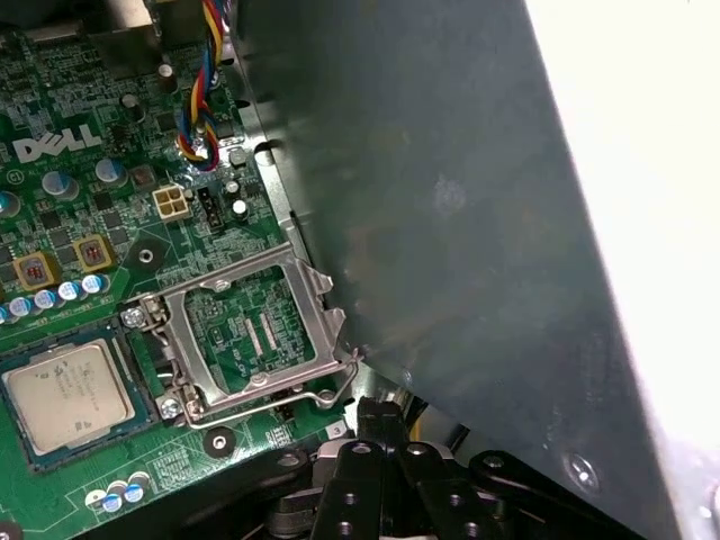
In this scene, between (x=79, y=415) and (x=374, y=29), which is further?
(x=79, y=415)

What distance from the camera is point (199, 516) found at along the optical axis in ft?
0.282

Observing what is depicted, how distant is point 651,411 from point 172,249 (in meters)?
0.157

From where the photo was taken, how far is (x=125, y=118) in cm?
16.0

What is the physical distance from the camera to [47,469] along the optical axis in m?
0.151

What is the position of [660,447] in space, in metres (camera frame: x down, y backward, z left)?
(0.018, -0.047, -0.033)

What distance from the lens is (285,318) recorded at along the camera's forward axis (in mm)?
177

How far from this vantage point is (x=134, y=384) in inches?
6.21

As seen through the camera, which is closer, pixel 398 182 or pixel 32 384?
pixel 398 182

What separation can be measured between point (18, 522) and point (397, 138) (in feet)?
0.588

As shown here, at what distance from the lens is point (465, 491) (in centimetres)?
9.0

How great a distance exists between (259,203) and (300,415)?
8.5 cm

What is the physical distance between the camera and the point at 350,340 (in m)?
0.171

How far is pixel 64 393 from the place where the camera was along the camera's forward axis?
0.490 feet

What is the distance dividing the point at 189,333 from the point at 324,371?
2.06 inches

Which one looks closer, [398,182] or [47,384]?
[398,182]

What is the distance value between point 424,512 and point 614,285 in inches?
2.46

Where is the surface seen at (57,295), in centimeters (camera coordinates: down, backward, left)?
(0.6, -15.3, 10.4)

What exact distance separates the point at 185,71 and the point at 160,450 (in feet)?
0.465

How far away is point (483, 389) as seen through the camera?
0.080 metres

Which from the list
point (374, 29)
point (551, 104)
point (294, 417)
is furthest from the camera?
point (294, 417)

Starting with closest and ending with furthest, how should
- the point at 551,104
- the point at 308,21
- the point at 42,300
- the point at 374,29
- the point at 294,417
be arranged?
the point at 551,104
the point at 374,29
the point at 308,21
the point at 42,300
the point at 294,417

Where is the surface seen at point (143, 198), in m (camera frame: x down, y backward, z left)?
(-0.029, -0.162, 0.078)
